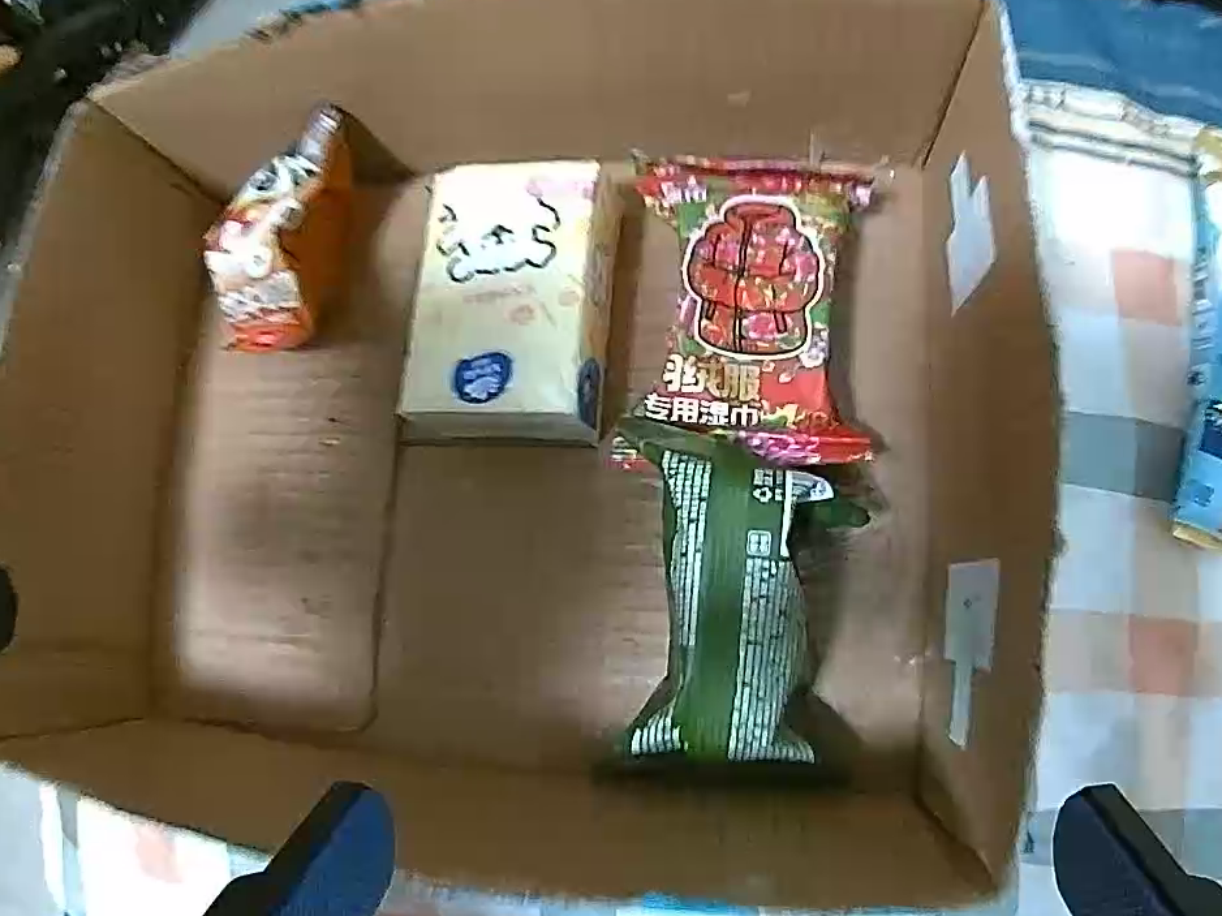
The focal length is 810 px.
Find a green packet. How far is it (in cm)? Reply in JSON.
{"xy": [730, 701], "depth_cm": 22.6}
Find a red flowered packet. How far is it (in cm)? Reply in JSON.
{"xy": [760, 231], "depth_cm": 25.6}
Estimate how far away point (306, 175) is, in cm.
24.7
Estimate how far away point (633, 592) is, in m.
0.281
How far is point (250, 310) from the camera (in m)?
0.264
